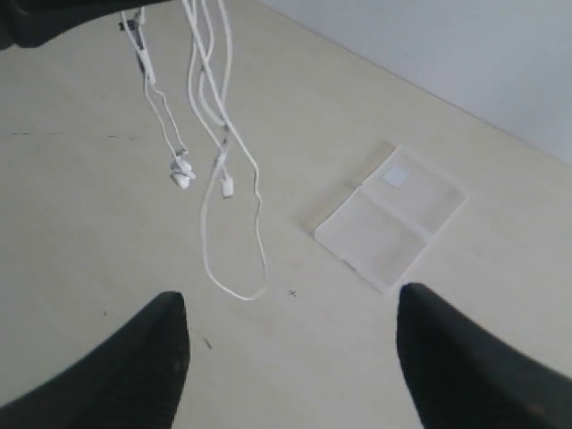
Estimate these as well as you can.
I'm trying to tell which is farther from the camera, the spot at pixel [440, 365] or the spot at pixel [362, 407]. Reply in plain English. Between the spot at pixel [440, 365] and the spot at pixel [362, 407], the object deeper in the scene is the spot at pixel [362, 407].
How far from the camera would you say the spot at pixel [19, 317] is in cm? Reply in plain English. Relative to the camera, the spot at pixel [19, 317] sits at a depth of 47.4 cm.
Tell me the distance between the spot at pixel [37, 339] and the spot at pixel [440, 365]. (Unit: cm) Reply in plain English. A string stretched from the spot at pixel [37, 339] to the spot at pixel [440, 365] would measure 48.4 cm.
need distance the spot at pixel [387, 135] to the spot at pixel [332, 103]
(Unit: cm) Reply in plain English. Straight-line distance, the spot at pixel [387, 135] to the spot at pixel [332, 103]: 9.6 cm.
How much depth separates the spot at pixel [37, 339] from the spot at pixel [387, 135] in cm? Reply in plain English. In this image, the spot at pixel [387, 135] is behind the spot at pixel [37, 339] by roughly 17.0 cm.
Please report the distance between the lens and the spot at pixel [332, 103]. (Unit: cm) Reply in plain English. The camera sees the spot at pixel [332, 103] at a depth of 65.9 cm.
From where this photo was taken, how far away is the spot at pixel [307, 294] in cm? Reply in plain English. The spot at pixel [307, 294] sits 50.3 cm from the camera.
